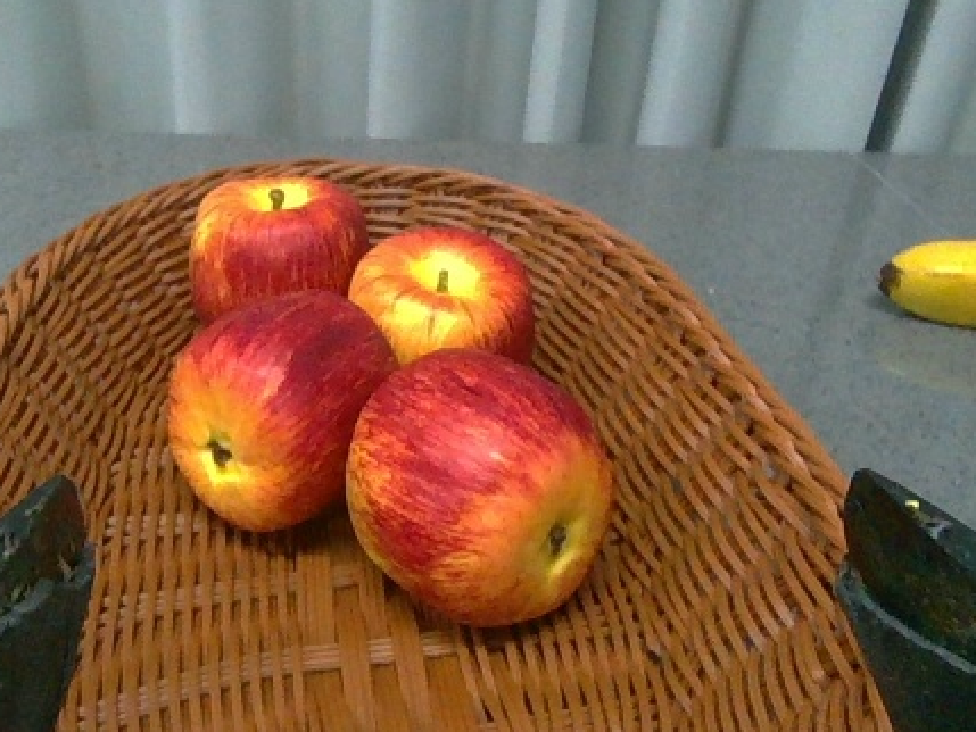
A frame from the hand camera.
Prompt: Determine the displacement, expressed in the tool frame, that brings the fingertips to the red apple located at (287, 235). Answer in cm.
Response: You'd move 3.6 centimetres to the left, 7.3 centimetres down and 21.3 centimetres forward.

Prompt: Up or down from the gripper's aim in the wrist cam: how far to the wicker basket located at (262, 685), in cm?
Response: It's 14.1 centimetres down.

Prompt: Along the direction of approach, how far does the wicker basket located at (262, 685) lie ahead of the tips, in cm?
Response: About 8.0 centimetres.

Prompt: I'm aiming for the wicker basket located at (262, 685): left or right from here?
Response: Left, as far as I can tell.

